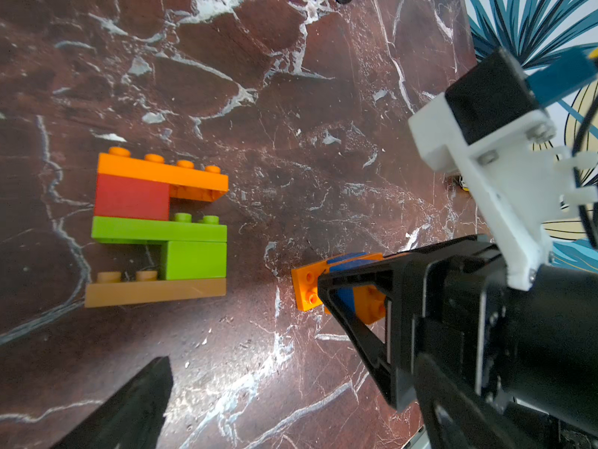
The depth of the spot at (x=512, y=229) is 10.6 centimeters.
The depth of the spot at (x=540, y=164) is 10.9 centimeters.
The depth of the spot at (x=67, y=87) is 13.7 centimeters.
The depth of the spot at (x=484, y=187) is 11.0 centimeters.
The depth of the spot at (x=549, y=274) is 10.7 centimeters.
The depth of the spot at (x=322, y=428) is 20.9 centimeters.
